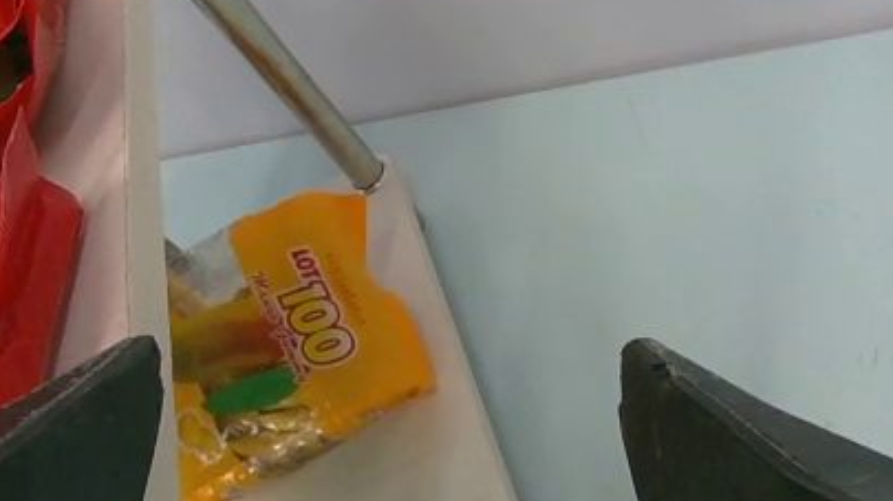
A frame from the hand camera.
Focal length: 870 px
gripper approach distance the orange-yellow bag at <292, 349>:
189 millimeters.
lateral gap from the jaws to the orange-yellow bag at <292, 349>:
Left 57 millimeters.
